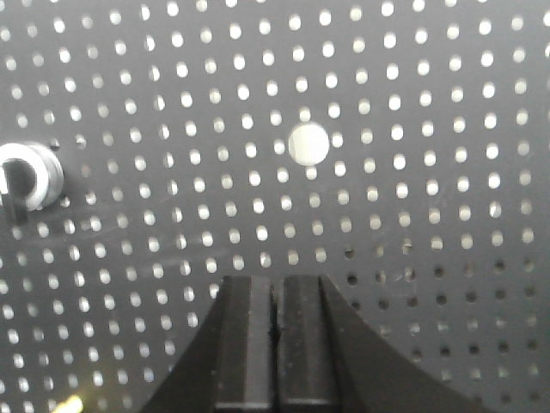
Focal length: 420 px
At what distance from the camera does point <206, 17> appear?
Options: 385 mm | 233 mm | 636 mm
233 mm
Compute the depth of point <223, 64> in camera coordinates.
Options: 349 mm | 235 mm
235 mm
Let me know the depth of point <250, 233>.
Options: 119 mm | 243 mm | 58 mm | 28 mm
243 mm
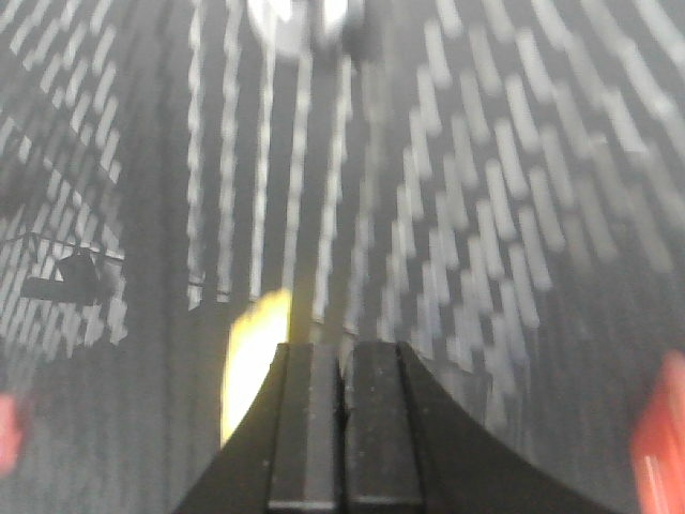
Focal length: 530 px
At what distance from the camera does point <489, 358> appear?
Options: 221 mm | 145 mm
221 mm
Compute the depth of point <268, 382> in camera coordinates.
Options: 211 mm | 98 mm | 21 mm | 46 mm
98 mm
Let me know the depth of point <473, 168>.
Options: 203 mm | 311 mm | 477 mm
203 mm
